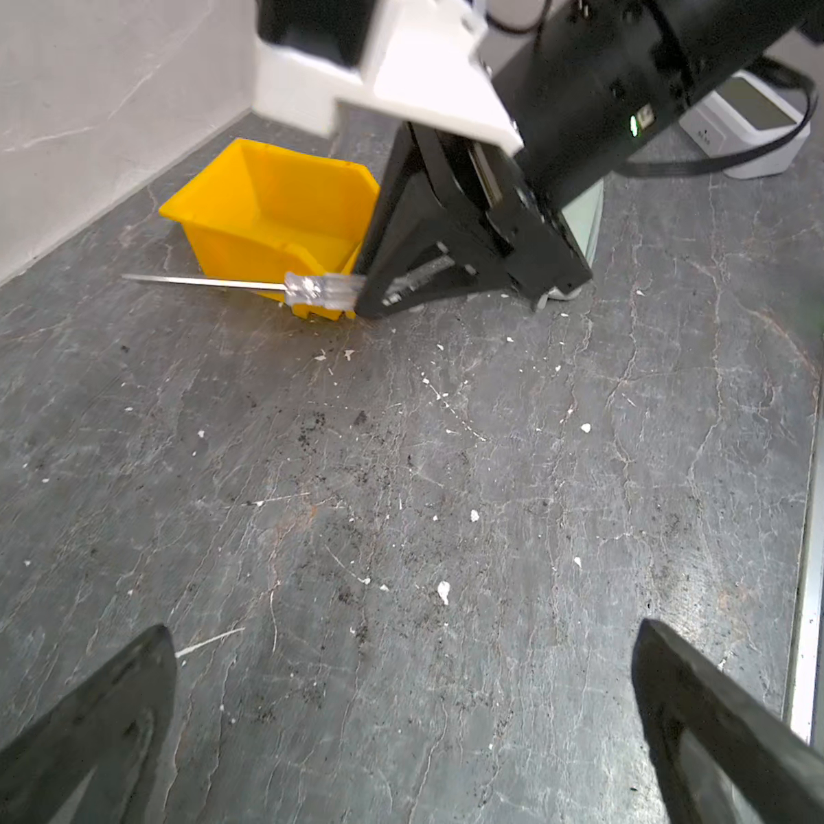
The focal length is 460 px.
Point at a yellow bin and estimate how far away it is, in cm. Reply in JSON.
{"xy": [275, 210], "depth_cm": 47.1}
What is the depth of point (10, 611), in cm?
29.9
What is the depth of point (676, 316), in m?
0.419
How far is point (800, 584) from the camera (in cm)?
29.7
